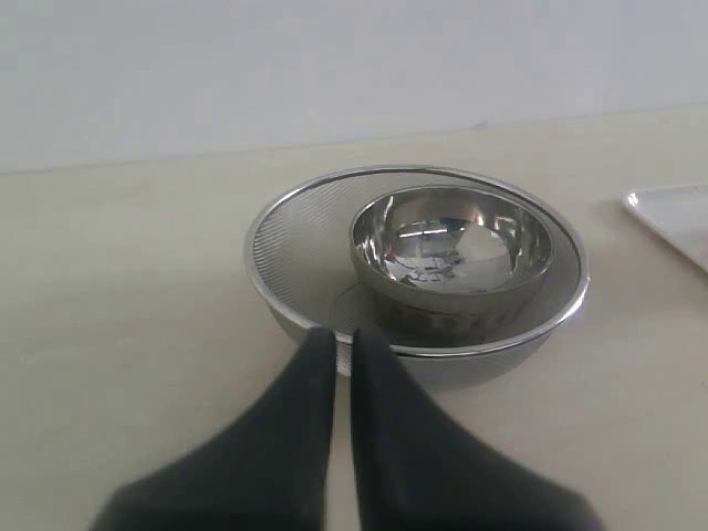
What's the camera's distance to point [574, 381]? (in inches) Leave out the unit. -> 13.4
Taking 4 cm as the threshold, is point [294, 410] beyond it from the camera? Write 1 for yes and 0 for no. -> 1
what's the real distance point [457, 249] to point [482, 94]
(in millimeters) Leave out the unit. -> 389
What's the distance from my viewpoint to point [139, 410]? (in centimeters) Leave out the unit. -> 32.1
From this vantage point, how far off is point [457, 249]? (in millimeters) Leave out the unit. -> 356
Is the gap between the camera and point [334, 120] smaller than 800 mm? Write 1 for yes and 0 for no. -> 1
